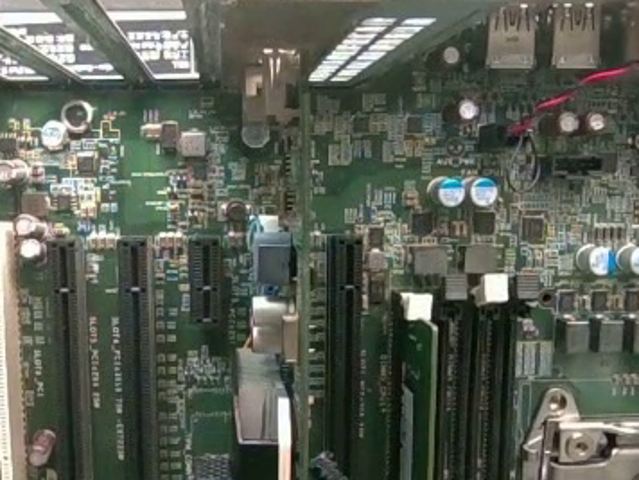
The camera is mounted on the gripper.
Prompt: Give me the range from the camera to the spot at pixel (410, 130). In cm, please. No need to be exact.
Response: 21cm

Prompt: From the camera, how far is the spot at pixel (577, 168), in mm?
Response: 217mm

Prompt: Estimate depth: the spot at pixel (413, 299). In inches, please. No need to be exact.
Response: 8in

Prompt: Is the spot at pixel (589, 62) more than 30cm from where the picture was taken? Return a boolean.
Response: false

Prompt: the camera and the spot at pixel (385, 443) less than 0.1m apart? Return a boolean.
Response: false

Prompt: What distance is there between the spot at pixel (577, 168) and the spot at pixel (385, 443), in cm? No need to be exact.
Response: 10cm

